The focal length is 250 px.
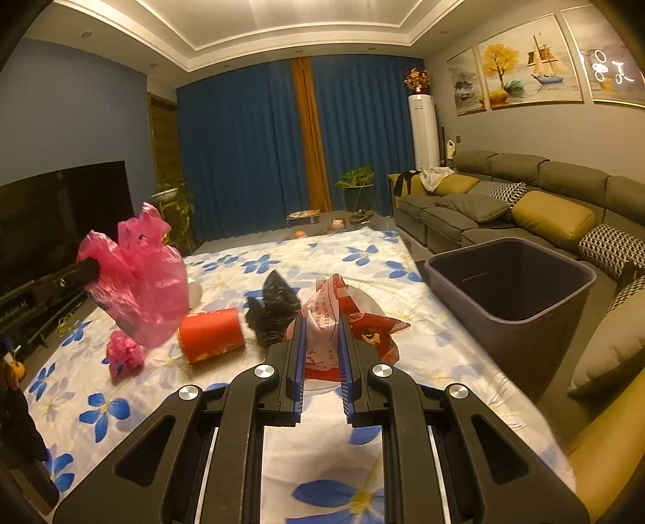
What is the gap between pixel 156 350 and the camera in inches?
11.99

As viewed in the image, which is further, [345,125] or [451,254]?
[345,125]

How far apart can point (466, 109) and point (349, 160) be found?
1690 mm

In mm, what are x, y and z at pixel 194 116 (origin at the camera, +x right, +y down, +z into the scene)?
(-1750, -2046, 2685)

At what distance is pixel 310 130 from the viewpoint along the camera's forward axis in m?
2.92

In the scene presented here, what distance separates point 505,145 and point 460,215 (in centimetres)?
109.0

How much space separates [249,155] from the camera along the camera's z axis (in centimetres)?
298.0

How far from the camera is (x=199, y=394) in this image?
63mm

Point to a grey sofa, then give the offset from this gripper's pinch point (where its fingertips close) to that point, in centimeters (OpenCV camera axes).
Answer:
[516, 168], offset (161.6, -82.8, 134.6)

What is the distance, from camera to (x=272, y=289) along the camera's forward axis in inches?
12.23

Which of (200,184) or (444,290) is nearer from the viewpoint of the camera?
(444,290)

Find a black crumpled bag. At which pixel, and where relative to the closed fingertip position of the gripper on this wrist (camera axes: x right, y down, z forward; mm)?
(274, 306), offset (-56, 15, 166)

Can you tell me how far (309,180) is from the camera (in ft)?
10.39

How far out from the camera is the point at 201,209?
317.9 cm

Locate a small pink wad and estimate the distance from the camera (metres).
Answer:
[125,355], 0.247 metres

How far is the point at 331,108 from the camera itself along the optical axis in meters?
2.82

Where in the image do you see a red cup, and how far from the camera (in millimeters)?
[212, 335], 273 millimeters

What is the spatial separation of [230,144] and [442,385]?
3448 mm

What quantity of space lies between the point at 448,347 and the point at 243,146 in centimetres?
334.7

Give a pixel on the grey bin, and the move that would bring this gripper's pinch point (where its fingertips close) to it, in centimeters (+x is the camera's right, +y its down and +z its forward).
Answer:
(512,282), offset (37.6, 0.0, 25.4)

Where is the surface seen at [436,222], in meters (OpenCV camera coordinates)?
(0.887, -0.319, 1.745)

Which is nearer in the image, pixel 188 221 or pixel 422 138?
pixel 188 221
